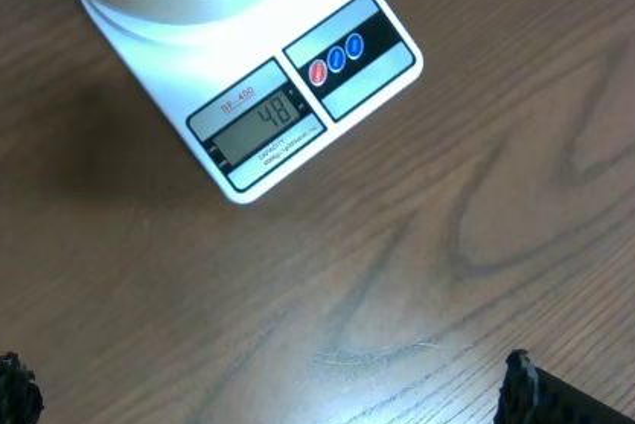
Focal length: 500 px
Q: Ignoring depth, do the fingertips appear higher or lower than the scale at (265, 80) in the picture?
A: The fingertips are lower in the picture.
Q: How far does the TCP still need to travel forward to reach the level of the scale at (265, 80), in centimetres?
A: For the fingertips to be even with the scale at (265, 80), the arm must advance 23.3 centimetres.
